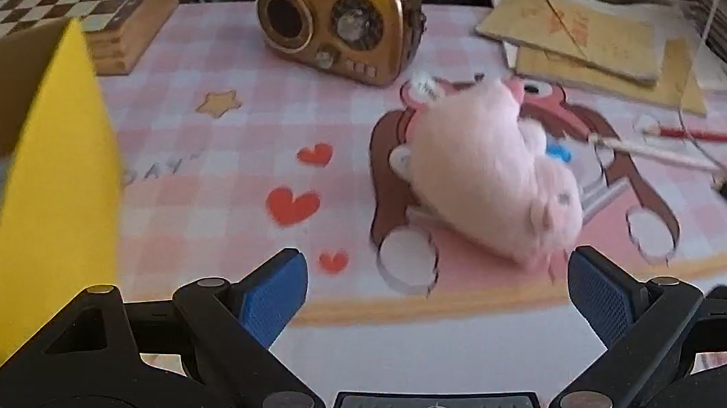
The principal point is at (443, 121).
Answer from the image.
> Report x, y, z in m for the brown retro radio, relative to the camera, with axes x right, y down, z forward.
[-0.082, -0.091, 0.378]
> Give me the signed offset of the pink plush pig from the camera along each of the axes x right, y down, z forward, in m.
[0.021, 0.018, 0.264]
